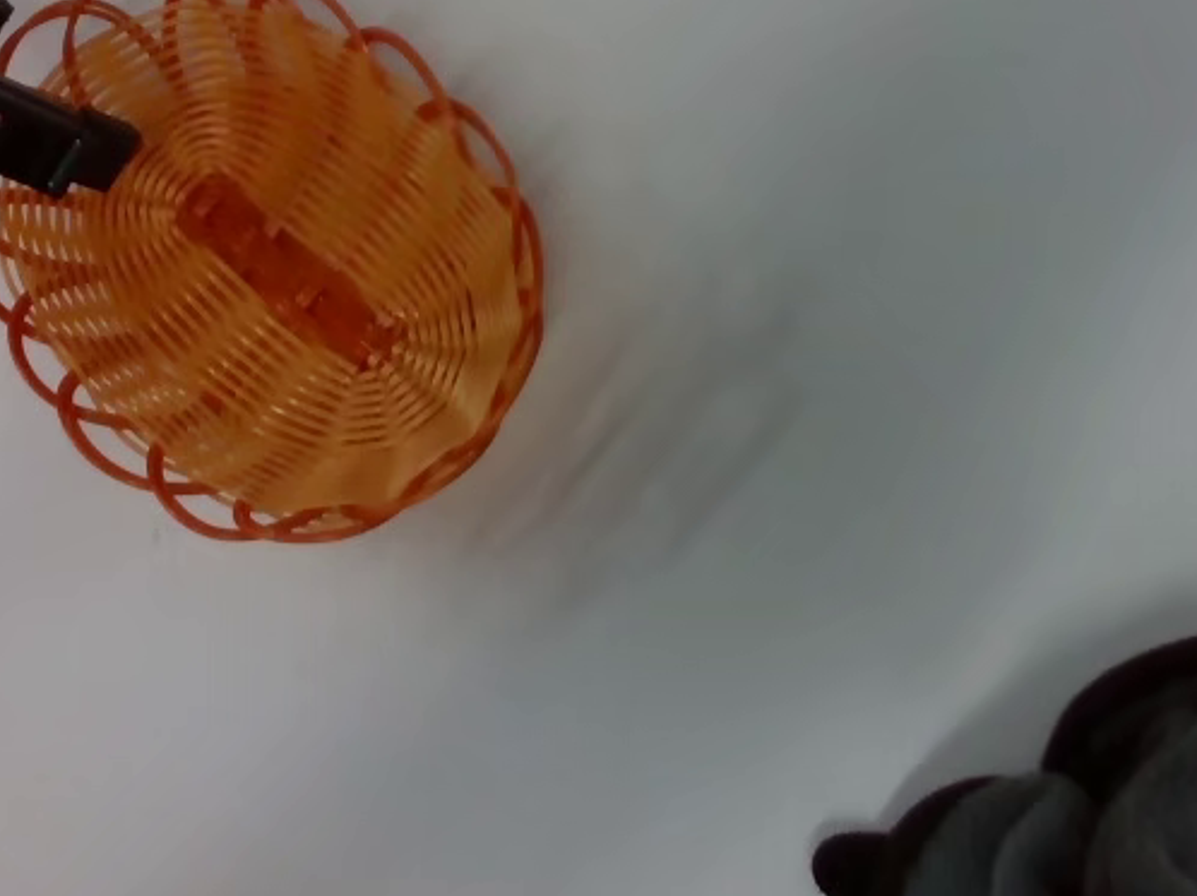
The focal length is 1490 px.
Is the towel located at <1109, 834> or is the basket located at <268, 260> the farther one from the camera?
basket
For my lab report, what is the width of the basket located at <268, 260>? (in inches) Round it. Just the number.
5
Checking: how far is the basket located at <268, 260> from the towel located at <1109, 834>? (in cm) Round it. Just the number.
21
